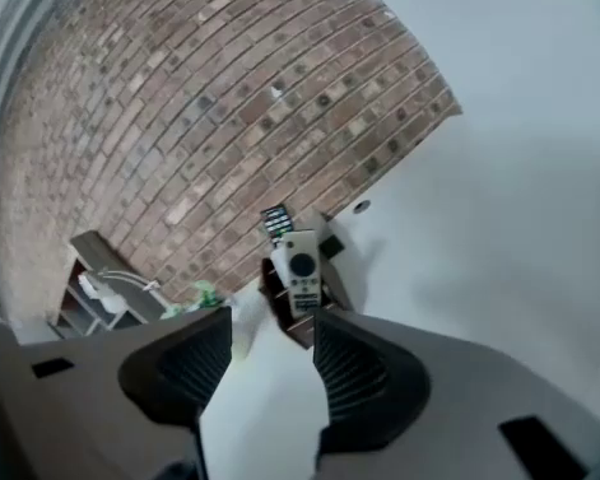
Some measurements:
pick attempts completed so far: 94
Prompt: How far does the spot at (x=186, y=56) lie from the point of view of this shot? Report lengths in centimeters.
Response: 36.1 cm

Prompt: Distance of the spot at (x=283, y=294) from camera < 70 cm? (Y/N)
Response: Y

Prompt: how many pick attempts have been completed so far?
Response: 94 pick attempts have been completed so far.

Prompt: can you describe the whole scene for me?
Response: a gripper with two black ribbed fingers is pointed at a small dark holder with remotes in it, sitting on a white surface. behind it is a wall with a reddish-brown pattern, and the view is tilted and curved by a wide lens. off to the left there's a shelf-like piece of furniture and a bit of greenery.

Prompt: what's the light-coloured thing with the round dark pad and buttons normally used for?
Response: controlling a tv or similar device

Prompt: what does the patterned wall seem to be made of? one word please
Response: brick

Prompt: The black remote near (x=275, y=223) is how far from the camera? Report lengths in centimeters.
Response: 34.6 cm

